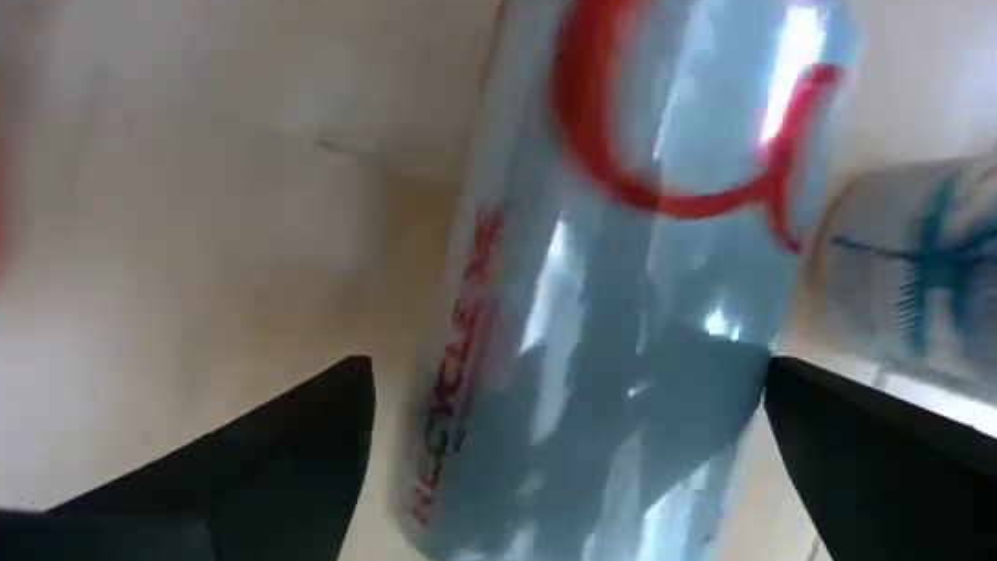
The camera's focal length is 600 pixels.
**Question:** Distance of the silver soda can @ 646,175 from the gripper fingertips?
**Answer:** 0.043 metres

